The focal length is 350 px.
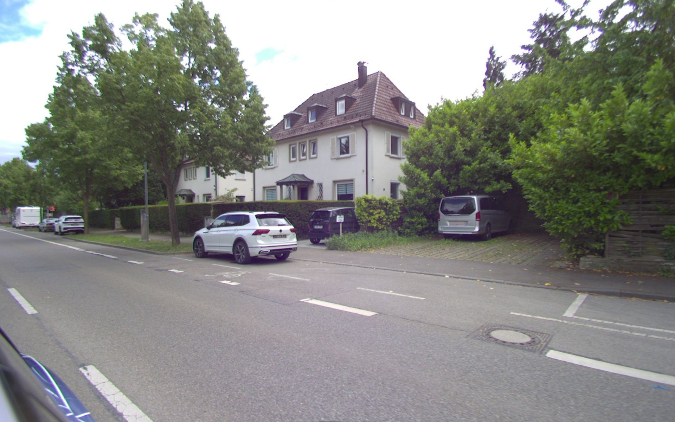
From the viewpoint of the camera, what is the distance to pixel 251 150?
1614 centimetres

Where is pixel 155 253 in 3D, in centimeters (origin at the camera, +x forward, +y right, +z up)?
(1429, -720, -171)

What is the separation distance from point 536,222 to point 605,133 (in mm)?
11393

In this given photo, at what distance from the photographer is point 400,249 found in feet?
42.3

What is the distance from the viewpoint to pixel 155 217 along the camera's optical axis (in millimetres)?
25240

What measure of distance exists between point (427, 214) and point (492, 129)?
4918 mm

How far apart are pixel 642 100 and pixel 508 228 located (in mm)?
11775

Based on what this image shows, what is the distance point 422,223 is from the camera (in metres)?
16.1

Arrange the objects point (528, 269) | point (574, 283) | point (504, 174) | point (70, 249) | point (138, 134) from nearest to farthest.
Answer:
1. point (574, 283)
2. point (528, 269)
3. point (138, 134)
4. point (504, 174)
5. point (70, 249)

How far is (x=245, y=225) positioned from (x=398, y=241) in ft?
22.3

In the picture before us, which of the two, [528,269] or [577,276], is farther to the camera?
[528,269]

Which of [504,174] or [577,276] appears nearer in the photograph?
[577,276]

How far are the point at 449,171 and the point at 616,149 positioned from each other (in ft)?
28.2

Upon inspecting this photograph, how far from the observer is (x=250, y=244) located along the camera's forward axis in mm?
10726

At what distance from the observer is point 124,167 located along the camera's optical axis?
92.4 ft

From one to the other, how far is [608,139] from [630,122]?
66 centimetres

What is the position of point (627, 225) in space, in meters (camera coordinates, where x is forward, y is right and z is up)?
(7.66, 6.45, -0.32)

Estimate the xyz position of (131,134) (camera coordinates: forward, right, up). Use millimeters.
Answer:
(13556, -7764, 2838)

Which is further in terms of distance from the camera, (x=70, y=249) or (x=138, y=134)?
(x=70, y=249)

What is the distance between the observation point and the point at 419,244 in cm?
1444

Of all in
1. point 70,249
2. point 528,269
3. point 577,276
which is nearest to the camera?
point 577,276

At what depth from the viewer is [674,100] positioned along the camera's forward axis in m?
7.23

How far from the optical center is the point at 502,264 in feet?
29.9
